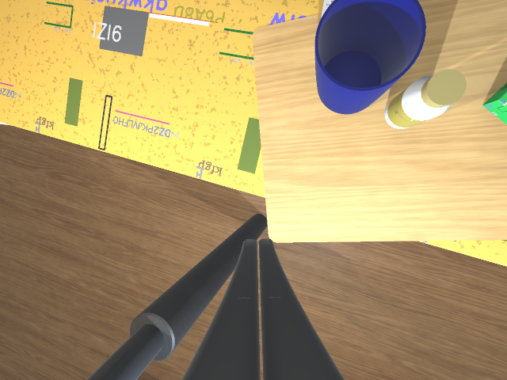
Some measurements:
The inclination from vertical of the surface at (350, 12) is 0 degrees.
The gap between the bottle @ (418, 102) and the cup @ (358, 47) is 15 mm.
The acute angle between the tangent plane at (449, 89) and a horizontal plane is 0 degrees.
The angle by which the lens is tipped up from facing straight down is 15 degrees.
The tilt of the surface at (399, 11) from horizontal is 90 degrees.
